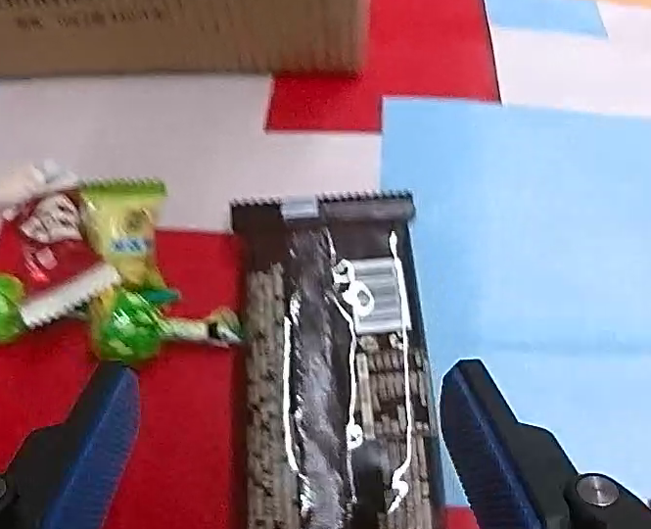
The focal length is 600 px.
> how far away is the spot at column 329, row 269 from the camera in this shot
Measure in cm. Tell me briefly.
It's 18.6 cm away.
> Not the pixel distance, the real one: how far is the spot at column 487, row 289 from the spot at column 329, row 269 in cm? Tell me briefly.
It's about 5.5 cm.
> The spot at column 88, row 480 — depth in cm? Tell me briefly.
It's roughly 8.9 cm from the lens.
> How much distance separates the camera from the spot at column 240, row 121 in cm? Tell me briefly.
The camera is 24.0 cm from the spot at column 240, row 121.
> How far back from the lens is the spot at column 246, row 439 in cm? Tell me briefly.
16.3 cm, roughly.
